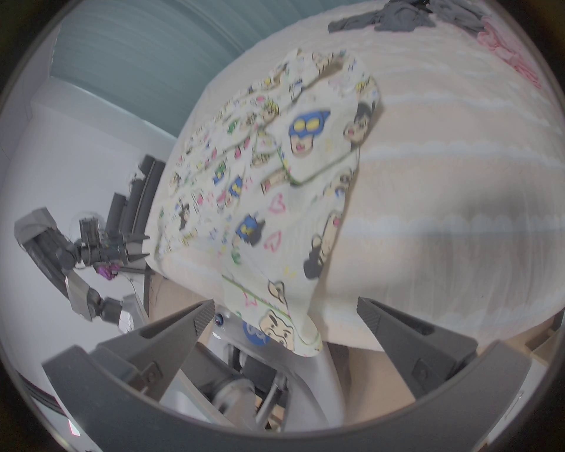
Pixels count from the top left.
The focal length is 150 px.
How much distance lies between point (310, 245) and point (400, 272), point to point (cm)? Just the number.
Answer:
8.2
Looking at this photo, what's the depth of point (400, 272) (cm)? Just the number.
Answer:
10.1
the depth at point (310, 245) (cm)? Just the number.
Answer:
14.0
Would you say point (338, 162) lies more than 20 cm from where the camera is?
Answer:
no
